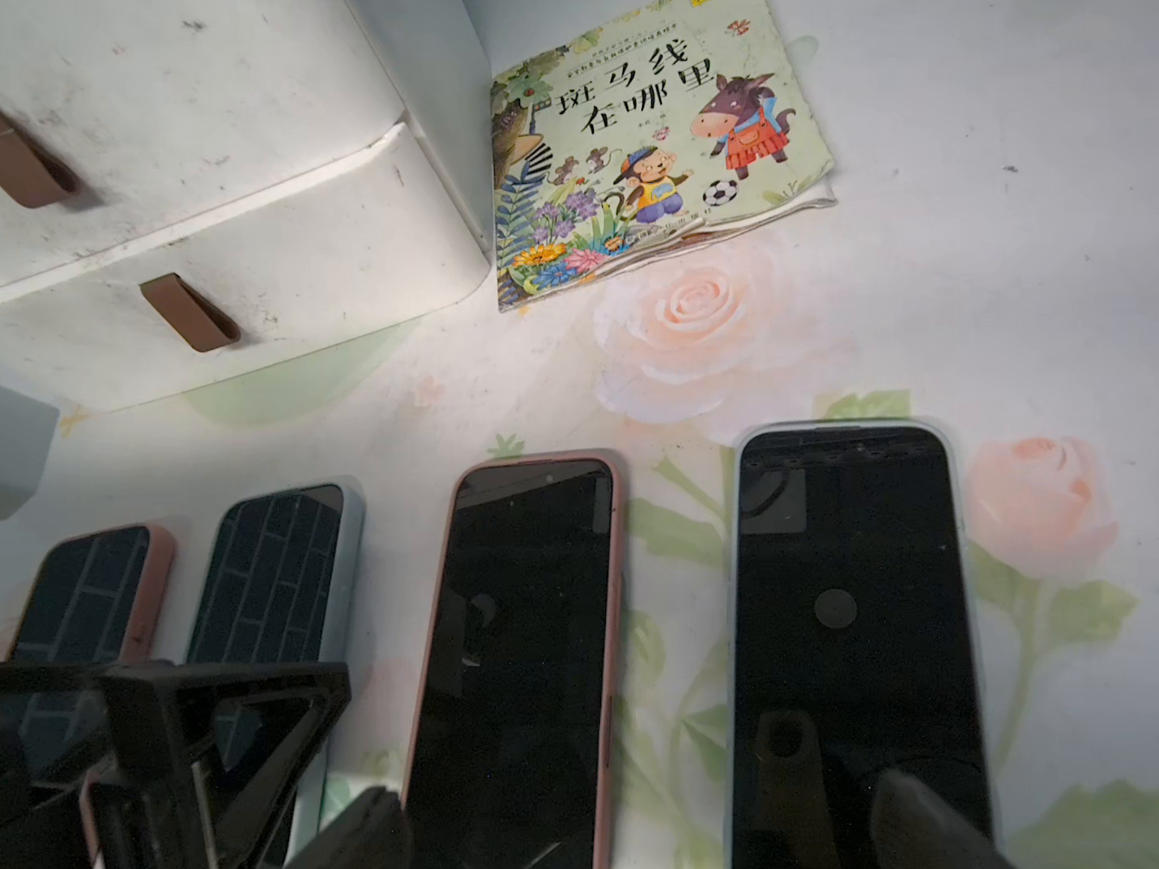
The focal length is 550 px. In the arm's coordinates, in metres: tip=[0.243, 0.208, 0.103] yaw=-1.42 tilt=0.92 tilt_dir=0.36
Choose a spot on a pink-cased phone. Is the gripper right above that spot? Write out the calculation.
Pink-cased phone: at (523, 686)
Spot straight below the gripper: (705, 786)
Offset right in the image ≈ -0.063 m
Offset up in the image ≈ 0.029 m
Image right, in the arm's axes = (cos(yaw), sin(yaw)) = (cos(-1.42), sin(-1.42)) = (0.150, -0.989)
Image up, in the arm's axes = (-sin(yaw), cos(yaw)) = (0.989, 0.150)
Move = offset right * image right + offset up * image up = -0.063 * (0.150, -0.989) + 0.029 * (0.989, 0.150) = (0.019, 0.067) m
Target = tip + move = (0.243, 0.208) + (0.019, 0.067) = (0.262, 0.275) m
Distance to move = sqrt(0.019^2 + 0.067^2) = 0.070 m
Lined up (within 0.02 m)? 0.070 >= 0.02, so no
